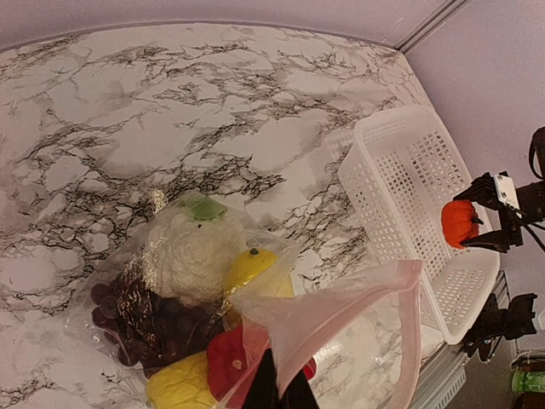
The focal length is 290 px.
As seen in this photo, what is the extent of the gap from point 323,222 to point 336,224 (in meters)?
0.024

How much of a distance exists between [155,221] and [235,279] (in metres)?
0.130

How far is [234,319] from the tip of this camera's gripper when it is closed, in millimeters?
132

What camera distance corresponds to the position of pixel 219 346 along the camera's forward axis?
0.643 feet

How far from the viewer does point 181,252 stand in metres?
0.266

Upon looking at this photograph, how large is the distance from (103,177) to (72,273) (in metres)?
0.116

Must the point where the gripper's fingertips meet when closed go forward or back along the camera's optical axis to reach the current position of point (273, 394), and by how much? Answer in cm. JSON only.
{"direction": "back", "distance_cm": 2.8}

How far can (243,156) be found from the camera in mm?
385

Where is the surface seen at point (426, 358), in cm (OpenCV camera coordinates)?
(27.0, 26.8, 42.8)

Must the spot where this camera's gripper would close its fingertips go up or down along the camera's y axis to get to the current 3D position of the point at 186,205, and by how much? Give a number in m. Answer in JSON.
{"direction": "up", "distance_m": 0.058}

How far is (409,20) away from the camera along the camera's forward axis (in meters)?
0.611

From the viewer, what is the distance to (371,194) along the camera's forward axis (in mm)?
370

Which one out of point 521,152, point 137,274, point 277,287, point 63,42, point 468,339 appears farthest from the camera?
point 521,152

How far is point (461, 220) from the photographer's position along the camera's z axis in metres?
0.381

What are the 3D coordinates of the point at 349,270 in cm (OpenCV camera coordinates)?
(10.5, 8.8, 40.7)

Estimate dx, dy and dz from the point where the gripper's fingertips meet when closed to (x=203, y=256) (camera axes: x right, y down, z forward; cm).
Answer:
(-7.2, -1.0, 17.2)

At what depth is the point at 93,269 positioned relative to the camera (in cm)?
26.5

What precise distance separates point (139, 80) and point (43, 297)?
30.8 centimetres

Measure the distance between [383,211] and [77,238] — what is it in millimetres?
364

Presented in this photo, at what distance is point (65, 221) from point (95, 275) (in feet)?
0.235

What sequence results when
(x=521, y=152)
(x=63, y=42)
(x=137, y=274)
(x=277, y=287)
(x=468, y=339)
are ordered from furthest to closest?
(x=521, y=152)
(x=468, y=339)
(x=63, y=42)
(x=137, y=274)
(x=277, y=287)

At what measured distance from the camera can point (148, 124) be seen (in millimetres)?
338

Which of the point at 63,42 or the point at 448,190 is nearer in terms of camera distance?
the point at 63,42

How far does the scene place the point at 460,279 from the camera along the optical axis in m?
0.452

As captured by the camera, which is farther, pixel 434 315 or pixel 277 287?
pixel 434 315

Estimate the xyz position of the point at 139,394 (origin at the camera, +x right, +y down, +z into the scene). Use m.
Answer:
(-0.152, 0.201, 0.246)
